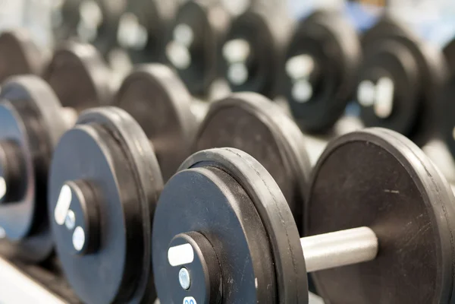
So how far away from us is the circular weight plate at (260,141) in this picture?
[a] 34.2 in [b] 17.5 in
a
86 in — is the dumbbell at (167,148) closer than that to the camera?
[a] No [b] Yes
b
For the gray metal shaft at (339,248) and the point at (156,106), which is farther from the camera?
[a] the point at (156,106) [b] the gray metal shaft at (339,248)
a
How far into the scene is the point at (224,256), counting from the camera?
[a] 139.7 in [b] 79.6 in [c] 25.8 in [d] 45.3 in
c
